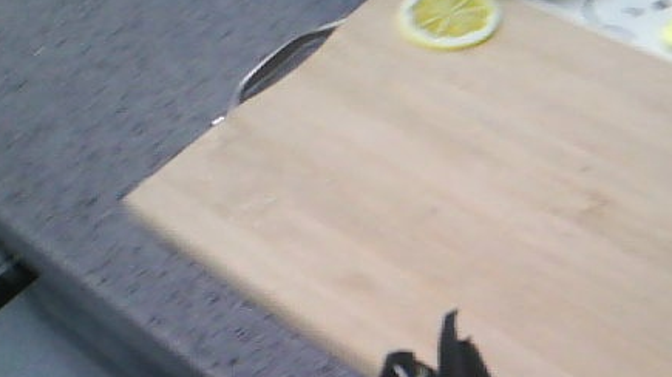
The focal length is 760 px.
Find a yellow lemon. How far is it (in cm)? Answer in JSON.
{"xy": [444, 16], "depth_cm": 44.4}
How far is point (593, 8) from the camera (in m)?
0.48
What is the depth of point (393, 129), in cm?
39.1
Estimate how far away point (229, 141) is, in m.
0.38
